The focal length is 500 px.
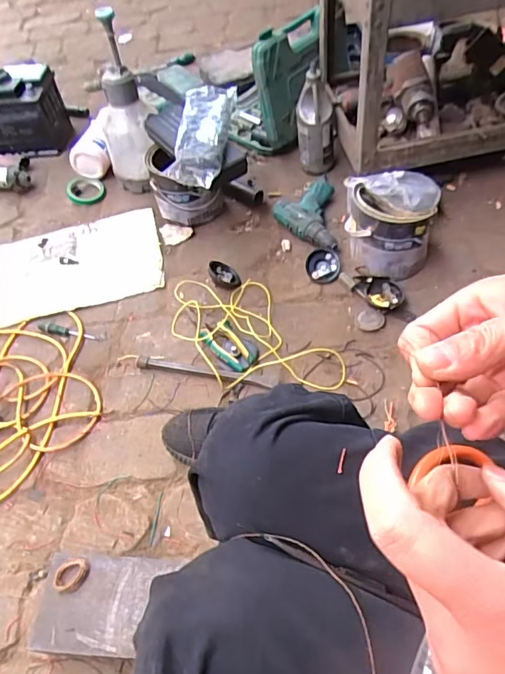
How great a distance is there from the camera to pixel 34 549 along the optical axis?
767 millimetres

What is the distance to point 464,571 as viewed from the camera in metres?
0.154

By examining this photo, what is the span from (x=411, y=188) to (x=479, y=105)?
0.911 ft

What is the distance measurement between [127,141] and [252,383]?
62.9cm

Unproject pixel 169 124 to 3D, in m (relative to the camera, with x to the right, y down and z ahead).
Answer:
(-0.170, -0.435, 1.032)

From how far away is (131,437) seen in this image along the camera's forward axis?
2.806 ft

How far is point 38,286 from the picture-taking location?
107.9 centimetres

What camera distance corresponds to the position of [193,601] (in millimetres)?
291

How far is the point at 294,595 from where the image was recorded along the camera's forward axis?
29.6 centimetres

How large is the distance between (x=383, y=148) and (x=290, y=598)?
936 millimetres

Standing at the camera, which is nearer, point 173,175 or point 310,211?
point 173,175

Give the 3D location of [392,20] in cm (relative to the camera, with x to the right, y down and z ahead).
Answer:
(22.8, -51.6, 82.2)

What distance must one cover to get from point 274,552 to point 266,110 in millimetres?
1028

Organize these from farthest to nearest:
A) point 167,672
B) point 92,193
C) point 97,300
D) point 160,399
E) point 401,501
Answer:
point 92,193 → point 97,300 → point 160,399 → point 167,672 → point 401,501

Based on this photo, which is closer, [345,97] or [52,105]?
[345,97]

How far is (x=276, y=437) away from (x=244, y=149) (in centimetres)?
103.6

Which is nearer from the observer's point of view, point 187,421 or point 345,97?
point 187,421

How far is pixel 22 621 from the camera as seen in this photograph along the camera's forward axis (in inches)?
27.94

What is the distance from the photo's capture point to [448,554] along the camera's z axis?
156 millimetres

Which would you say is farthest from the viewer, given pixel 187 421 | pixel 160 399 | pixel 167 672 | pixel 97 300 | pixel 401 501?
pixel 97 300

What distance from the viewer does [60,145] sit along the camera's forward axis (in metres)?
1.299

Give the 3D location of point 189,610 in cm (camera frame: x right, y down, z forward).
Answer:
(-3.6, 15.6, 28.8)

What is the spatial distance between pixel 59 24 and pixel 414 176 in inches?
49.70
